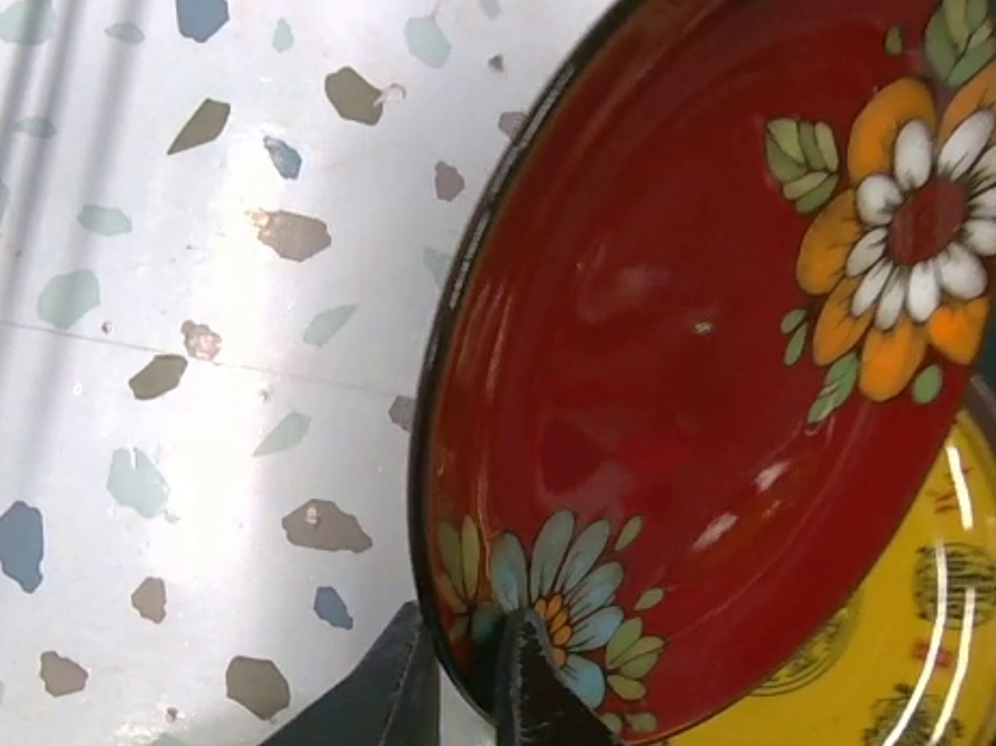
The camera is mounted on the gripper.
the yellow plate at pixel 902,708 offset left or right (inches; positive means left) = -4.2
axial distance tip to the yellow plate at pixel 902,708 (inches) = 0.7
